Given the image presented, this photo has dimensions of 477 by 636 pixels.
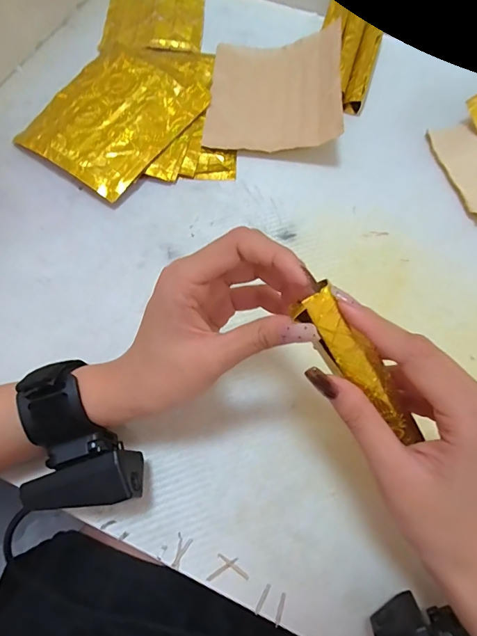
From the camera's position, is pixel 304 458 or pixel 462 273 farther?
pixel 462 273

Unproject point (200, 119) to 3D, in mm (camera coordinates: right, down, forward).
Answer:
(-37, -195, 405)

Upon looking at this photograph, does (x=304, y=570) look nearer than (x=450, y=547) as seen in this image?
No

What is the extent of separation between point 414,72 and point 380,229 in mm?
203

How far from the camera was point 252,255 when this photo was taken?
20.1 cm

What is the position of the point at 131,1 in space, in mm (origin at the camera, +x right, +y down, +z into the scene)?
(-124, -366, 476)

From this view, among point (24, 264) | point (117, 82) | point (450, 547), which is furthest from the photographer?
point (117, 82)

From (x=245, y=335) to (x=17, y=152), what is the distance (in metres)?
0.330

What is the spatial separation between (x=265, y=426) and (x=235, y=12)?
0.469 metres

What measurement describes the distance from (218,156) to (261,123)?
0.193ft

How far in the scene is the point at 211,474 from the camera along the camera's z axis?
0.956 feet

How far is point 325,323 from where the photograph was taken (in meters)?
0.208

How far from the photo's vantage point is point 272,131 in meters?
0.407

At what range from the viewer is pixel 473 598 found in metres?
0.193

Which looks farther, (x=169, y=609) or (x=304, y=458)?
(x=169, y=609)

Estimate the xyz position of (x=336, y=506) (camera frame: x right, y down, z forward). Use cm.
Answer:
(6.7, 12.8, 28.1)

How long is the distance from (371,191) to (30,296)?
31.7 cm

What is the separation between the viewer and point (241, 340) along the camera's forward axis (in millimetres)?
215

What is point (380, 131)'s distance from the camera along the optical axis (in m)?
0.411

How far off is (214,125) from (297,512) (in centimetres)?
35.0

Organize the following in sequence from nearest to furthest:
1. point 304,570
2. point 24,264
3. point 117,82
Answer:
point 304,570, point 24,264, point 117,82

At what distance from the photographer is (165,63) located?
0.413 metres

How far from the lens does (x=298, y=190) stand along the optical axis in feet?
1.263
